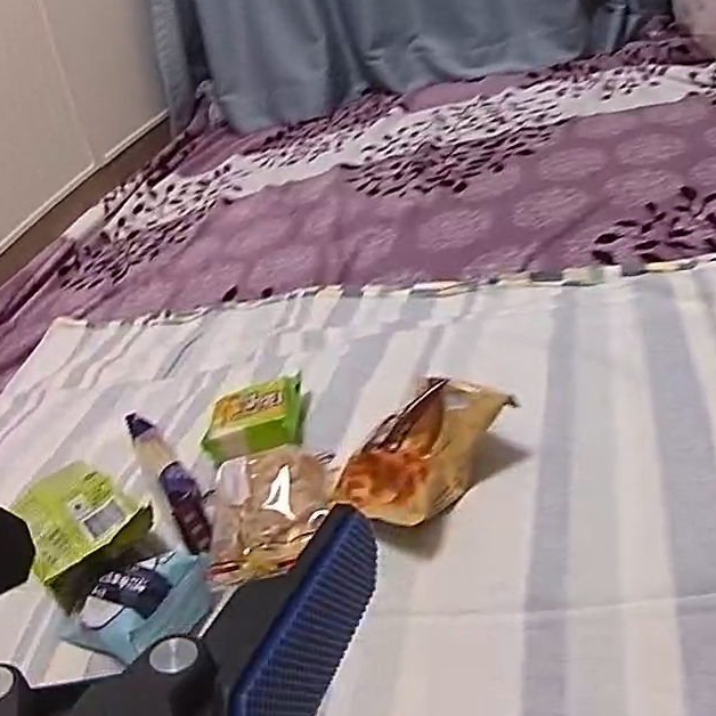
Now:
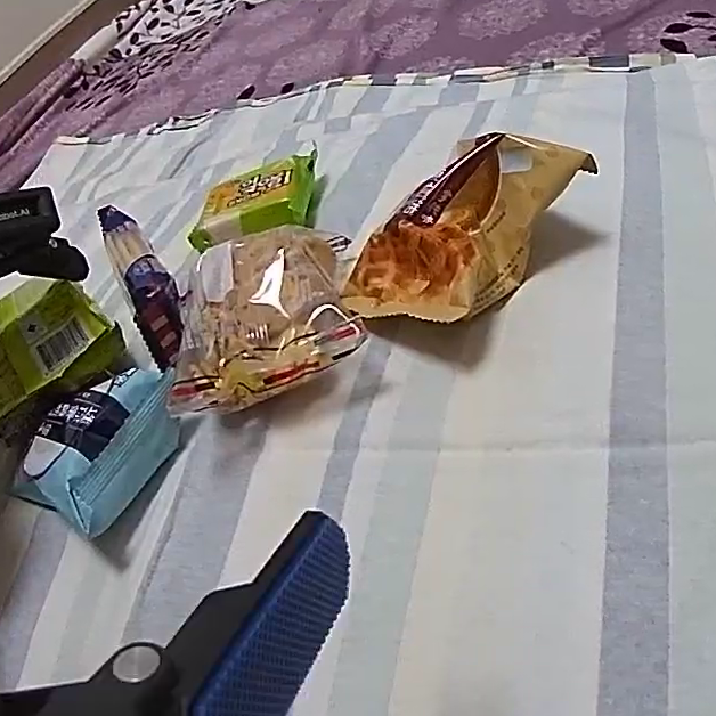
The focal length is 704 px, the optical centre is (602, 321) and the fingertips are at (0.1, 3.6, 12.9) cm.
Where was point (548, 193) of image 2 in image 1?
[482, 424]
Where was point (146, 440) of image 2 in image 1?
[186, 605]
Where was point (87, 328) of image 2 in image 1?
[124, 508]
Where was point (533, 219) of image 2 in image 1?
[472, 443]
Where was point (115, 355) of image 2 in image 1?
[147, 530]
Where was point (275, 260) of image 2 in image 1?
[280, 475]
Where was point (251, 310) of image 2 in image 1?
[264, 513]
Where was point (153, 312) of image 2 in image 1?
[185, 509]
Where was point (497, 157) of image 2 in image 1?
[443, 398]
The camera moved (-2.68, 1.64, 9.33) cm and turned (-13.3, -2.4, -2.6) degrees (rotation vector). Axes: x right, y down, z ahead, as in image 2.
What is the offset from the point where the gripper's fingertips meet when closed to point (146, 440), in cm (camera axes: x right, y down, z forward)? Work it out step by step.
Match in image 1: (186, 605)
Lens distortion: too large to triangulate
Depth by eye ~ 22.3 cm
Right of the camera ~ -17.3 cm
Down from the camera ~ 4.5 cm
From the fingertips = (right, down, depth) - fingertips = (-17.3, 4.5, 22.3) - (0.1, 3.6, 12.9) = (-17.4, 0.9, 9.4) cm
Is that point where the fingertips would close? no
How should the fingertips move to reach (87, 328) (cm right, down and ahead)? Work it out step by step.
Match in image 1: (124, 508)
Lens distortion: too large to triangulate
Depth by eye ~ 24.8 cm
Right of the camera ~ -22.6 cm
Down from the camera ~ 0.3 cm
From the fingertips = (right, down, depth) - fingertips = (-22.6, 0.3, 24.8) - (0.1, 3.6, 12.9) = (-22.7, -3.3, 11.9) cm
Is that point where the fingertips would close? no
